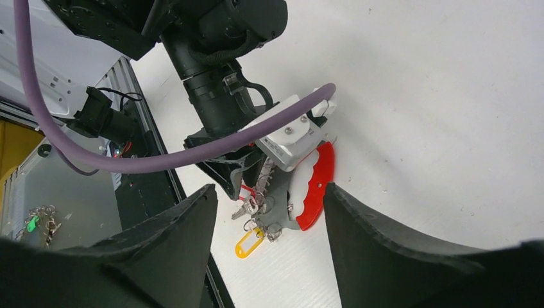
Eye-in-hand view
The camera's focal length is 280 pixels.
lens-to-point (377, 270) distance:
7 centimetres
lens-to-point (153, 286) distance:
7 centimetres
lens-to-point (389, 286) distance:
7 centimetres
